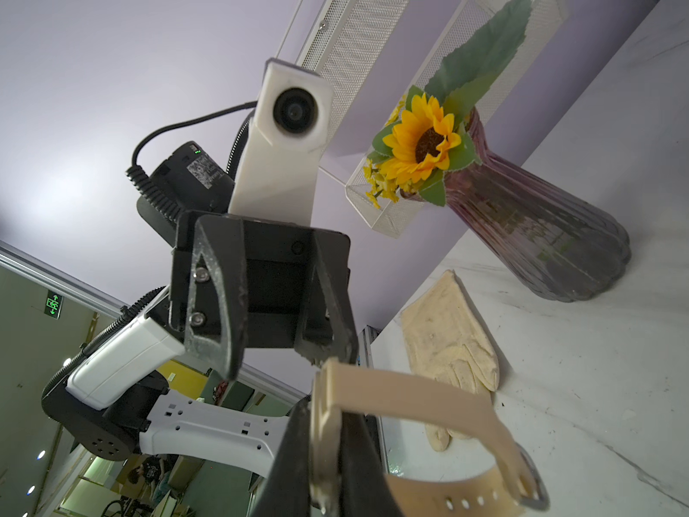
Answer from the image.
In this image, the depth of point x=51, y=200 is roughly 56.4 cm.
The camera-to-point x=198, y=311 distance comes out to 13.9 cm.
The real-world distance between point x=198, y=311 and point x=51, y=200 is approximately 70.8 cm.
